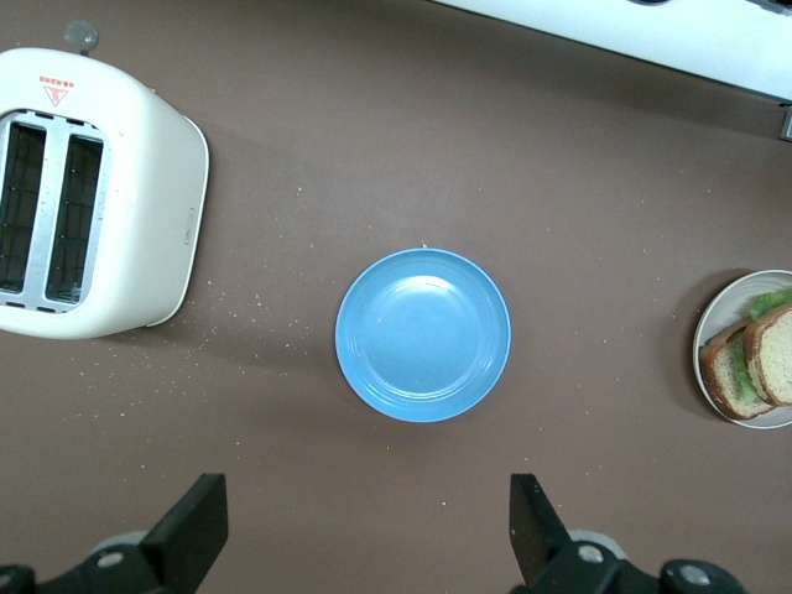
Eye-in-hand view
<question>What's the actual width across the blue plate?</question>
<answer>19.9 centimetres</answer>
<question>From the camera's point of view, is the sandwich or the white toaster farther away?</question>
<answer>The sandwich</answer>
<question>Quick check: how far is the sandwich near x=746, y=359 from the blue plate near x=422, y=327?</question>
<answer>37.0 centimetres</answer>
